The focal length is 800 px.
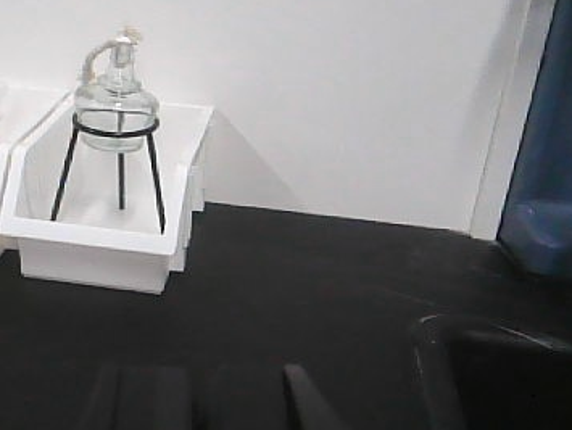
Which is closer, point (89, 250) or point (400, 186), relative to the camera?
point (89, 250)

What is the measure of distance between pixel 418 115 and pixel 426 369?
0.30 meters

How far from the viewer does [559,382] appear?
717 millimetres

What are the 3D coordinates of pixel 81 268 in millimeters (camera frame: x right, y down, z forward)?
(-181, 48, 694)

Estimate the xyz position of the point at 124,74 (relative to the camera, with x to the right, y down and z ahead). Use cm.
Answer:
(-14.6, -12.8, 71.7)

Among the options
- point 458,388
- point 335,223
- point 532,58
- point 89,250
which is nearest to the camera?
point 458,388

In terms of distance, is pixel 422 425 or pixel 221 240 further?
pixel 221 240

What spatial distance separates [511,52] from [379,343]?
338mm

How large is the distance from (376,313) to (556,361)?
0.502 ft

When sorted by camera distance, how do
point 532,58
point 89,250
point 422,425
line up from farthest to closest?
point 532,58, point 89,250, point 422,425

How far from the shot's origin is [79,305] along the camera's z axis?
67.5 cm

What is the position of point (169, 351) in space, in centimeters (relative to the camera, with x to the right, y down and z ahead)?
(-9.2, 11.0, 63.2)

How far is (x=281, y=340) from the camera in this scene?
2.188 feet

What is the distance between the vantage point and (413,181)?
2.906ft

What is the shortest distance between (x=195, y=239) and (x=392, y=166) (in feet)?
0.75

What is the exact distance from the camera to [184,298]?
70.7cm

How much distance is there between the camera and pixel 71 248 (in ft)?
2.23

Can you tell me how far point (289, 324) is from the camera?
69.1cm

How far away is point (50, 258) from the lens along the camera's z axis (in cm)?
69.0

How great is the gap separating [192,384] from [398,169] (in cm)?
79.0

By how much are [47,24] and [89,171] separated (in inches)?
6.58

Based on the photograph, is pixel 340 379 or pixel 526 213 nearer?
pixel 340 379

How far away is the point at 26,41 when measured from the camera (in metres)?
0.83
